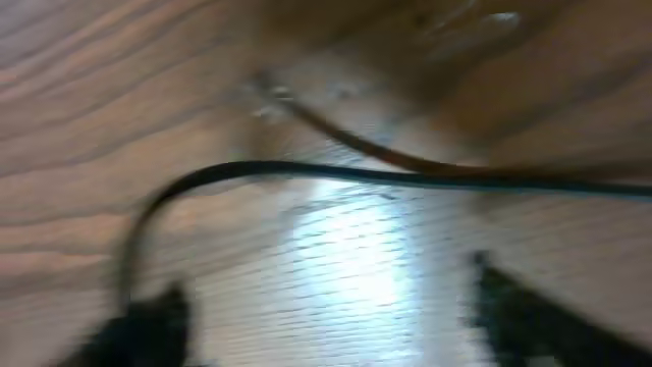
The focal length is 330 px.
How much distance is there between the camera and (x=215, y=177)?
0.128m

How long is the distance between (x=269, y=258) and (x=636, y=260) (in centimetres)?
13.1

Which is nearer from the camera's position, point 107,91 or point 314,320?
point 107,91

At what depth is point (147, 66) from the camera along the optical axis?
0.114 meters

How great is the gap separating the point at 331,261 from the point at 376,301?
26mm

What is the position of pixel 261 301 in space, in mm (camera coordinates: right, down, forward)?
(-28, 54, 150)

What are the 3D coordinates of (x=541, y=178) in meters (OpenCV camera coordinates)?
(0.070, -0.001, 0.105)

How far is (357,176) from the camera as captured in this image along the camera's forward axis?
0.382 ft

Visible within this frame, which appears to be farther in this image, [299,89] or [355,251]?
[355,251]

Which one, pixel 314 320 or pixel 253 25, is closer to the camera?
pixel 253 25

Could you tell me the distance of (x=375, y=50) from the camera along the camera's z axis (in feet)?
0.324

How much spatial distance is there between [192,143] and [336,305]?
89mm

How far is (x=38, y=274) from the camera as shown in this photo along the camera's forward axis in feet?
0.568

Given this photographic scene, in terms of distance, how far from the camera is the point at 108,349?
0.061 m

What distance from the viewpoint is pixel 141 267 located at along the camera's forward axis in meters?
0.156

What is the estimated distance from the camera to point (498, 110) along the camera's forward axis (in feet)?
0.325

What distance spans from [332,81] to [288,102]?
0.016 metres
